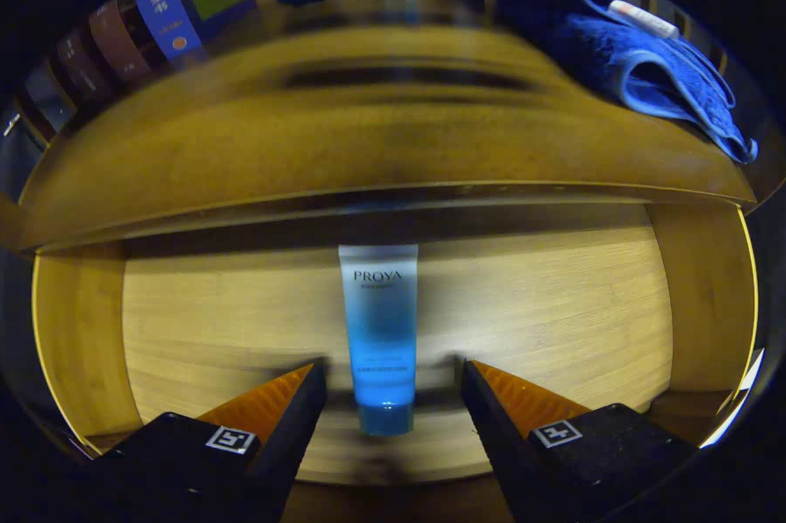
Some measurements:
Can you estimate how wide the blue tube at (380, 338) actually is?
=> around 0.033 metres
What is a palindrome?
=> A palindrome is a word or phrase that reads the same forwards and backwards.
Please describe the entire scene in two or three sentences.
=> A white and blue tube lies in an open wooden drawer or tray, between the two jaws of a gripper that have orange inner surfaces and black-and-white markers. Above it is a wooden surface with a dark slot, with a blue cloth to the upper right. Several items resembling books stand at the upper left.
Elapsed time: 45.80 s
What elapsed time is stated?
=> 45.80 s
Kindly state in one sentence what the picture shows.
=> The picture shows a gripper positioned over an open wooden compartment that contains a single cosmetic-style tube.
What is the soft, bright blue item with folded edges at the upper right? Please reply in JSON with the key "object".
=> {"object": "cloth"}
